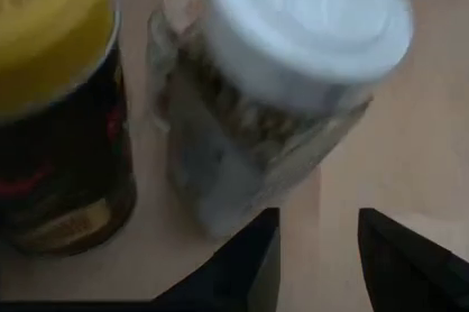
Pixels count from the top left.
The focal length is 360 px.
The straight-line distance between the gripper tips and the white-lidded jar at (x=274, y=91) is 0.052 m.
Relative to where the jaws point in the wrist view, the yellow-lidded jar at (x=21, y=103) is 0.045 m up.
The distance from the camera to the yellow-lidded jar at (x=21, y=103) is 0.057 m.
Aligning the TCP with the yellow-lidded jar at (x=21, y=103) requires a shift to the left.
